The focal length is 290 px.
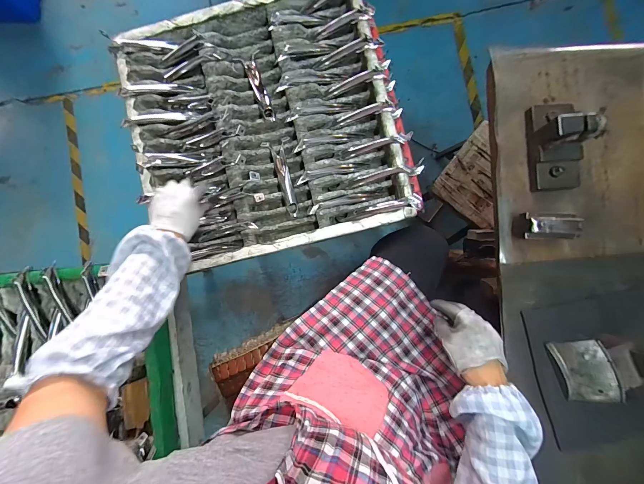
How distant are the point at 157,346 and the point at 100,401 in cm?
23.4

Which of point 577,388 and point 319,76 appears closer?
point 577,388

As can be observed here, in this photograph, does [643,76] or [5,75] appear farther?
[5,75]

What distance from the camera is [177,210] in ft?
1.608

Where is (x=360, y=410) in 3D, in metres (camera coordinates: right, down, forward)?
(0.052, 0.228, 0.389)

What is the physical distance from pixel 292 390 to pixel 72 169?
1.441 m

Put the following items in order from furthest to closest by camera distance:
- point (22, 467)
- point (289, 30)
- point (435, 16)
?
1. point (435, 16)
2. point (289, 30)
3. point (22, 467)

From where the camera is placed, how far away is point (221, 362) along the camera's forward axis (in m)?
0.588

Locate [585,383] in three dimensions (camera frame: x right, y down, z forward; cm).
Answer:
(37.5, 20.0, 40.7)

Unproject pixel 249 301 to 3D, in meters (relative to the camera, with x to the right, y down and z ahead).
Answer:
(-0.305, 0.250, 1.210)

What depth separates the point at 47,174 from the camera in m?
1.261

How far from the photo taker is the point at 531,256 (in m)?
0.456

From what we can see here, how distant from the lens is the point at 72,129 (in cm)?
126.4

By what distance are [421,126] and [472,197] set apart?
0.527 m

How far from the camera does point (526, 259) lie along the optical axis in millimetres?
455

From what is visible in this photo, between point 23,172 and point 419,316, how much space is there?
1724mm

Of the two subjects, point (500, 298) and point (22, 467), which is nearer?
point (22, 467)

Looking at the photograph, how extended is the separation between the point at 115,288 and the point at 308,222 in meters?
0.369

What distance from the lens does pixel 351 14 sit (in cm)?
58.5

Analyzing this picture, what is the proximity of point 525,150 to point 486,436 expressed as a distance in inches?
16.26

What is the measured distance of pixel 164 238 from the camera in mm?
446

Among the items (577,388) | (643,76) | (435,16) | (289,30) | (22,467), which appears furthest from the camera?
(435,16)

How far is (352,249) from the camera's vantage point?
1.186 metres
